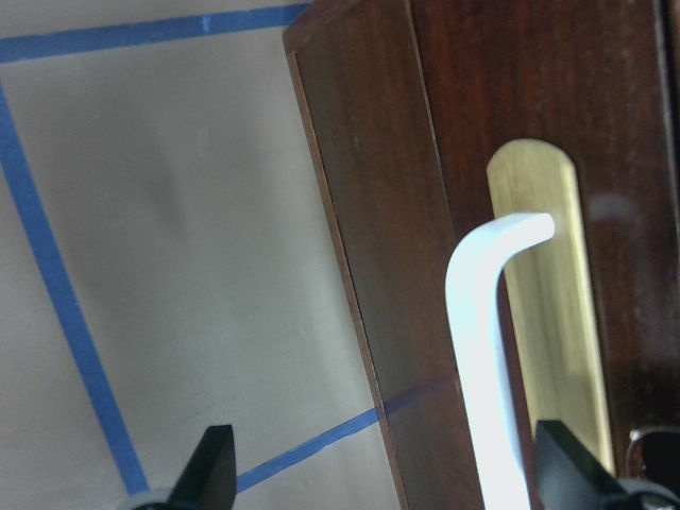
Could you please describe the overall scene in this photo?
A dark brown panelled object with a long white handle and a gold-coloured plate occupies the right side of the view. To the left is a plain pale surface marked with strips of blue tape. Two dark gripper fingers are visible along the lower edge.
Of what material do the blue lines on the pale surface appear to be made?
The blue lines appear to be made of adhesive tape.
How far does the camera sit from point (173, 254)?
Point (173, 254) appears at a camera distance of 250 millimetres.
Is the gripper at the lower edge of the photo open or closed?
The gripper is open, with its two dark fingers held well apart.
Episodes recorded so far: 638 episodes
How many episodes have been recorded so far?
A total of 638 episodes have been recorded so far.
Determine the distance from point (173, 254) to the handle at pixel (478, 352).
The 3D distance between point (173, 254) and the handle at pixel (478, 352) comes to 172 millimetres.
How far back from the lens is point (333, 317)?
The distance between the lens and point (333, 317) is 293 millimetres.
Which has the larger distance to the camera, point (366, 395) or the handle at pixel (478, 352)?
Of point (366, 395) and the handle at pixel (478, 352), the one farther from the camera is point (366, 395).
